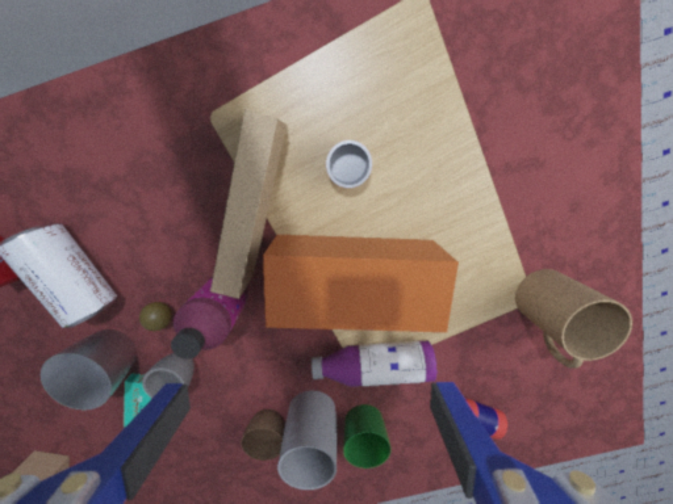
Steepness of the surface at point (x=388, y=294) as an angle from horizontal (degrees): 0
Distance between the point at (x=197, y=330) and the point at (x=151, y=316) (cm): 12.7
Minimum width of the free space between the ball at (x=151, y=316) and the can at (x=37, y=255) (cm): 3.5
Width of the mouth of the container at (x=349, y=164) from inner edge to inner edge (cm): 4.5
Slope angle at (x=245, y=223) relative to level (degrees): 0
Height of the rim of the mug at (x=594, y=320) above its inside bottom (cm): 9.6
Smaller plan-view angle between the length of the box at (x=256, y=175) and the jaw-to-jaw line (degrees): 73
